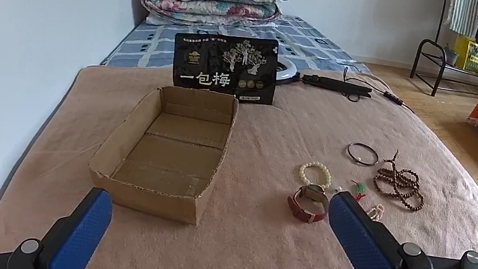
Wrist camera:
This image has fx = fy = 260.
If a lid made to fit the cardboard box at 158,164 were put over the red watch, would it be too small?
(1) yes (2) no

2

Viewed in portrait after an anticlockwise quarter-turn, does the cardboard box at 158,164 lie toward the top or bottom?
(1) top (2) bottom

2

